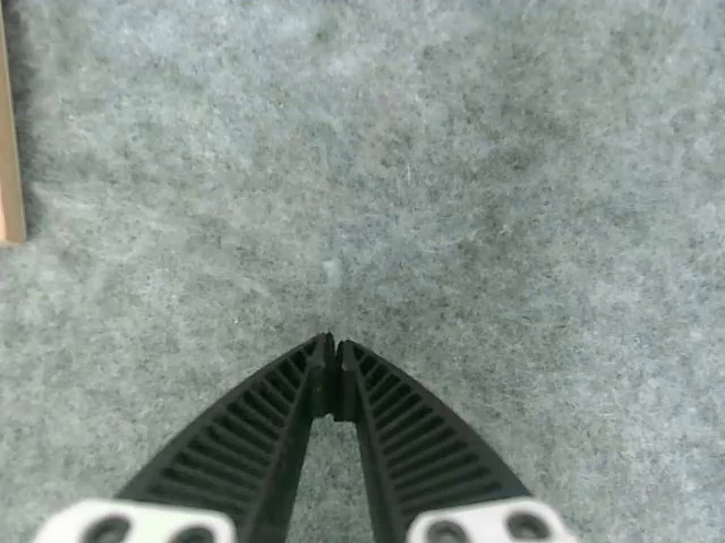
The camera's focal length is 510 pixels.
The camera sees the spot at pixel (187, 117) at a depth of 137 mm.
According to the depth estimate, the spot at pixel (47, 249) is 130 mm from the camera.
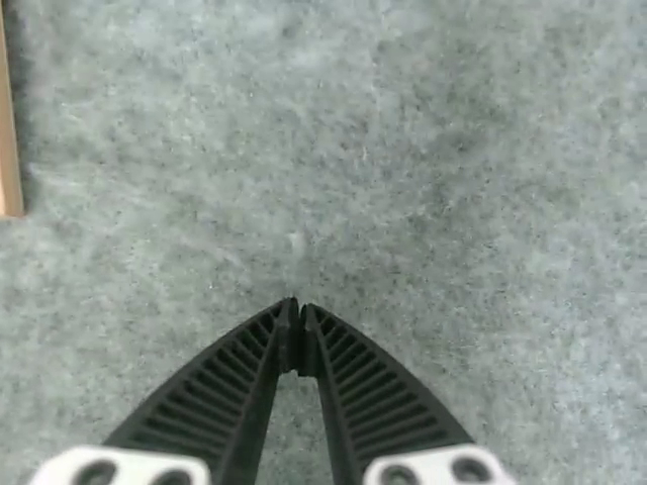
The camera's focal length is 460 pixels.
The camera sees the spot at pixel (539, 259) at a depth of 146 mm.
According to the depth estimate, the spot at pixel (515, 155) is 147 mm from the camera.
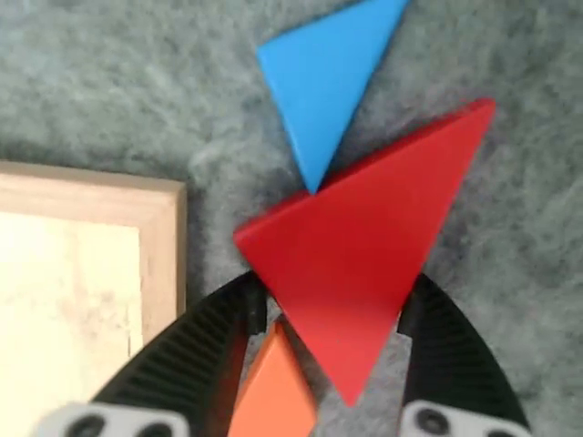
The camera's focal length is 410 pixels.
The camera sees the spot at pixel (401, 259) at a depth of 107 mm.
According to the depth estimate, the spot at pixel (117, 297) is 120 mm from the camera.
